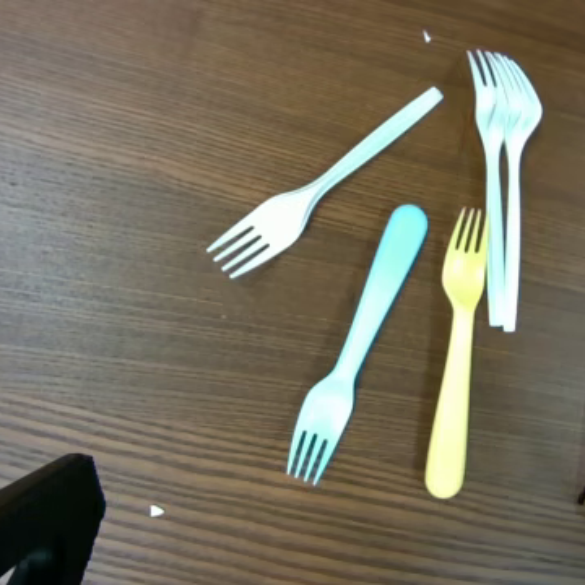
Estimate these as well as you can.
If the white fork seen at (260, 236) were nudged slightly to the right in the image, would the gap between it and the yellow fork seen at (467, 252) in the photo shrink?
yes
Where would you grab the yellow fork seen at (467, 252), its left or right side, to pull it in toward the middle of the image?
left
